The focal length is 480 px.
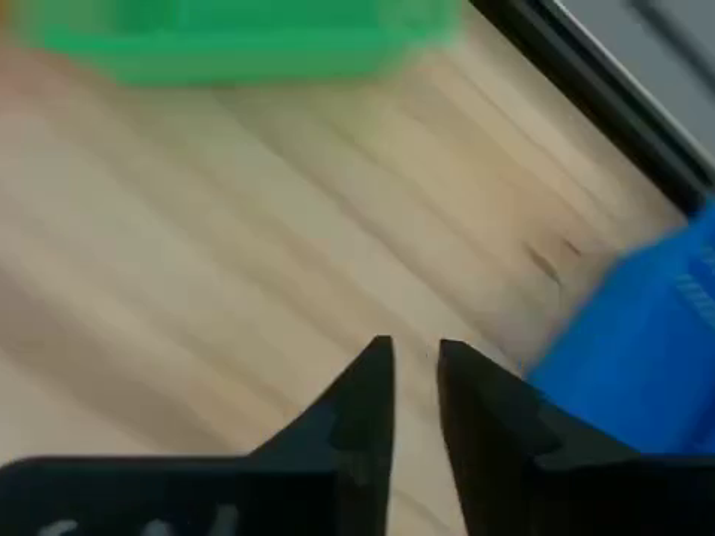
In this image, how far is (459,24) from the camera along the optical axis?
25.8 cm

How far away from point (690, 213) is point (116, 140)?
0.312 metres

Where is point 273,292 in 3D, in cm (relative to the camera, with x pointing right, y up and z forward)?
(-3.9, -1.2, 22.9)

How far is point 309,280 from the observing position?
0.233 meters

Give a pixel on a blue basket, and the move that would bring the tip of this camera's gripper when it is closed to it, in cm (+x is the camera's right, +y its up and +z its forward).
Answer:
[699, 350], offset (18.6, -2.9, 16.4)

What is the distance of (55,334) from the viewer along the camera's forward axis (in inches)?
8.27

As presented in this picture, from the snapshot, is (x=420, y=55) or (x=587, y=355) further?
(x=420, y=55)

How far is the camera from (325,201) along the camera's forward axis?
0.237 m

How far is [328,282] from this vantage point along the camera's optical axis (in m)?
0.234

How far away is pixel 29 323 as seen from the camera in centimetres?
20.9

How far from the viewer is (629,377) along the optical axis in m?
0.262

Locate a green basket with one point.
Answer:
[222,34]

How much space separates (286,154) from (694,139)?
0.231 m

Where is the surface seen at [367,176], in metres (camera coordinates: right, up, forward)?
(0.005, 0.046, 0.242)

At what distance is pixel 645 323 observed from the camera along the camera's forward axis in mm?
267

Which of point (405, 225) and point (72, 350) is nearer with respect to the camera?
point (72, 350)

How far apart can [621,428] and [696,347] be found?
68mm

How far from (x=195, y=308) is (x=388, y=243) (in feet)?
0.315

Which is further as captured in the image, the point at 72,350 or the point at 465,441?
the point at 72,350
